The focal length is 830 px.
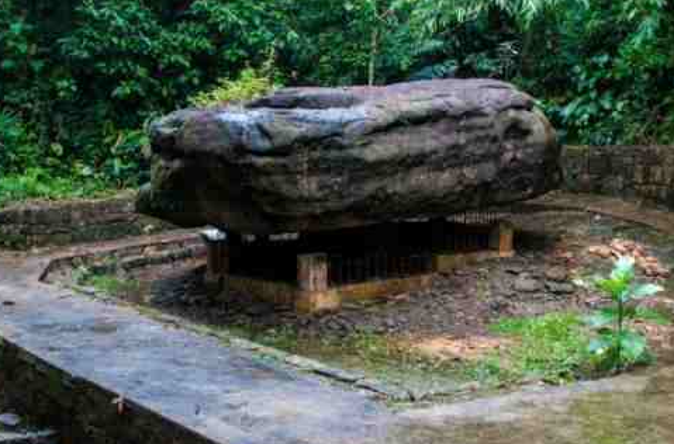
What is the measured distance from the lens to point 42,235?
27.2 feet

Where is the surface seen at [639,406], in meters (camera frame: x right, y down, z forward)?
(1.27, 0.78, 3.47)

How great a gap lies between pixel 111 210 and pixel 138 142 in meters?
1.60

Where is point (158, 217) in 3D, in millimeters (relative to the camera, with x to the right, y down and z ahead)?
(-1390, -38, 6429)

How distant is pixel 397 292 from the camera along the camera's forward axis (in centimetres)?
628

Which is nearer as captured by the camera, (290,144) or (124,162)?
(290,144)

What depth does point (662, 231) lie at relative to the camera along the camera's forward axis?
24.1 feet

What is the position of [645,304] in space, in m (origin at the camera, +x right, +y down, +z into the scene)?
(2.09, 0.56, 5.61)

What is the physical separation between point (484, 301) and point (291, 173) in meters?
1.68

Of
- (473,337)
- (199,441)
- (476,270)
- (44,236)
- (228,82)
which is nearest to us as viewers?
(199,441)

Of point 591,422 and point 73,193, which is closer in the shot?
point 591,422

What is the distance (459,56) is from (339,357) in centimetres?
796

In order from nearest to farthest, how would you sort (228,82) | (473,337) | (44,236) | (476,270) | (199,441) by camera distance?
(199,441)
(473,337)
(476,270)
(44,236)
(228,82)

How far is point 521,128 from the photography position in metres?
6.70

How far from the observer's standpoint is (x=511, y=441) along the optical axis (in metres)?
3.11

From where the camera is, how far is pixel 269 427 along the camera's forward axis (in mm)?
3239

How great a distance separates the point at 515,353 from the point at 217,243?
112 inches

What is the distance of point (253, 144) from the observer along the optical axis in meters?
5.32

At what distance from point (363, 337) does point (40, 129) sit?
21.6 feet

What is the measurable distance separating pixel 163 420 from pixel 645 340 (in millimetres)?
2600

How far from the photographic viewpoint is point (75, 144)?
409 inches

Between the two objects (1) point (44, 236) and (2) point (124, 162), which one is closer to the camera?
(1) point (44, 236)

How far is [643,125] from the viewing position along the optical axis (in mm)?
9330
